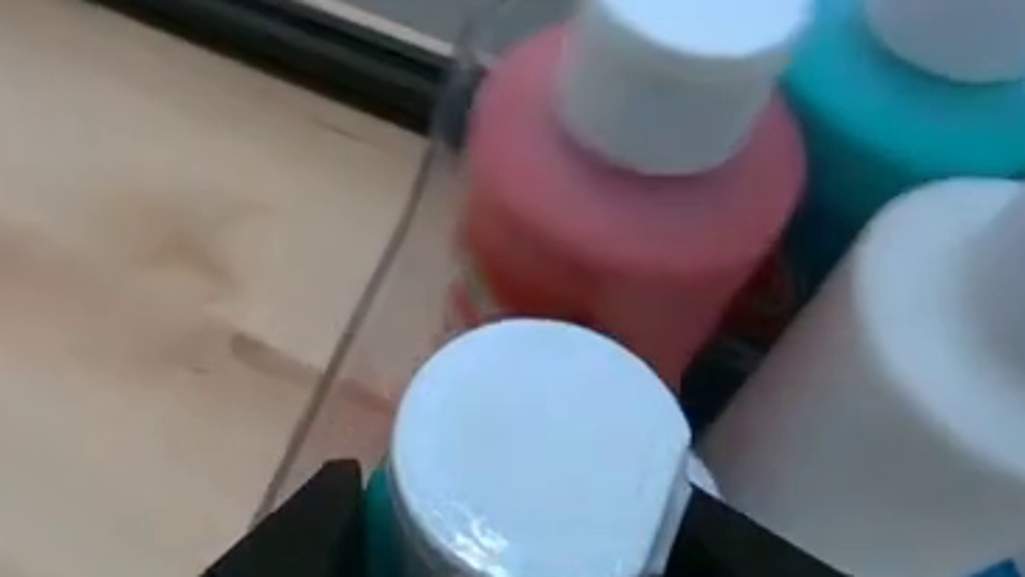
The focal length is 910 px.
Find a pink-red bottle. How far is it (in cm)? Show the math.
Position in the image: (631, 161)
Edges: (476, 97), (801, 183)
Span in pixels = √((801 - 476)² + (183 - 97)²) = 336 px
True span ≈ 4.8 cm
Distance from the camera = focal length × true span / span in pixels = 910 × 4.8 / 336 = 13.0 cm
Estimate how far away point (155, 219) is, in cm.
29.3
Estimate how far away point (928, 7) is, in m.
0.127
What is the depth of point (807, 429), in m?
0.139
